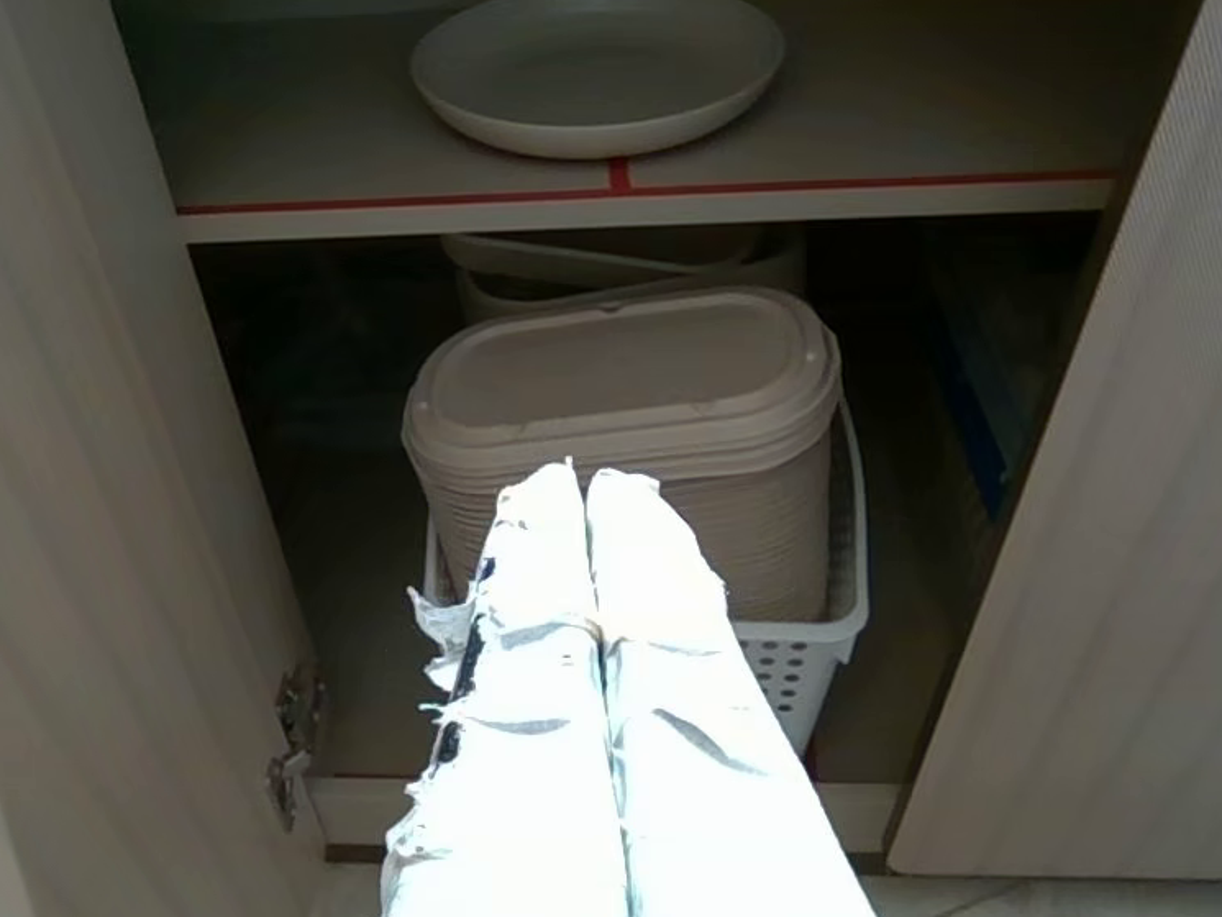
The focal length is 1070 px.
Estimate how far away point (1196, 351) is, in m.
0.42
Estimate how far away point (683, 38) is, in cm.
61.4
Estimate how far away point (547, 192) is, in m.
0.52
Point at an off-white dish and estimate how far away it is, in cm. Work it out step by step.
Location: (596, 63)
Endpoints: (411, 76), (779, 65)
Size in pixels = √((779 - 411)² + (76 - 65)²) = 368 px
True size ≈ 19.5 cm
Distance from the camera = focal length × true size / size in pixels = 1070 × 19.5 / 368 = 56.7 cm
